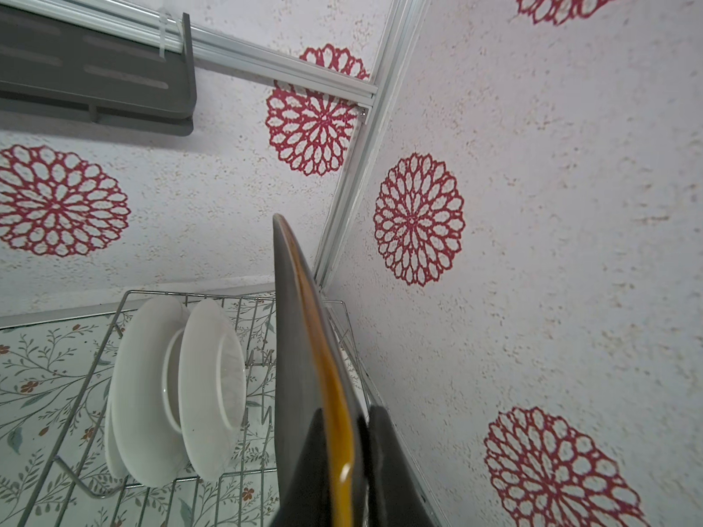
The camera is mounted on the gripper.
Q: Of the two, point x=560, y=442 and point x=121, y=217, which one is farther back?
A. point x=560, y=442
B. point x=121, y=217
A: B.
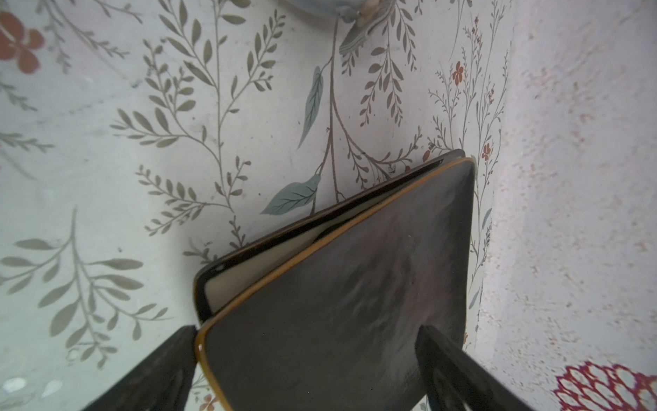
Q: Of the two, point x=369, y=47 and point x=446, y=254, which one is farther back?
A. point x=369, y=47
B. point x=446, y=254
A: B.
